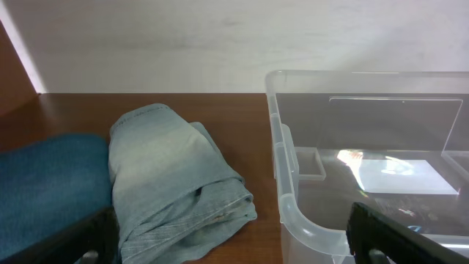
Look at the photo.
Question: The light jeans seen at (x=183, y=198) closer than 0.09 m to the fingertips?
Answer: nope

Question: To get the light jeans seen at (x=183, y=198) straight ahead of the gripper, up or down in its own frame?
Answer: In the gripper's own frame, the vertical direction toward the light jeans seen at (x=183, y=198) is down.

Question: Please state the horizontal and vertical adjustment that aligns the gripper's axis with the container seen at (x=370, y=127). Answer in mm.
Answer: To center the container seen at (x=370, y=127) on the tool axis, the gripper moves 216 mm right and 88 mm down.

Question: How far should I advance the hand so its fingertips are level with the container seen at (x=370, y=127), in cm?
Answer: The forward distance from the fingertips along the approach axis to the container seen at (x=370, y=127) is 27.3 cm.

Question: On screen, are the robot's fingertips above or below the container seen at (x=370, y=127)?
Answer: In the frame, the robot's fingertips are below the container seen at (x=370, y=127).

